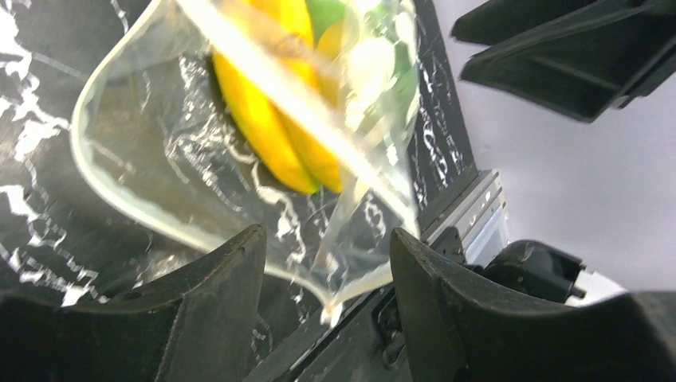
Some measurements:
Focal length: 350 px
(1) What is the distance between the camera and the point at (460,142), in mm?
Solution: Roughly 520 millimetres
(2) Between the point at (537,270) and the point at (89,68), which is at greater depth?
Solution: The point at (537,270)
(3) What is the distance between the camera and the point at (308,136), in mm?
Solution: Roughly 222 millimetres
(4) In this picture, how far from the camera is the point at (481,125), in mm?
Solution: Roughly 570 millimetres
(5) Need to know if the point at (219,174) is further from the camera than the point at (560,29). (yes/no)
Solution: Yes
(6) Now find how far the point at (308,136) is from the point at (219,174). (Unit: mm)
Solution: Roughly 69 millimetres
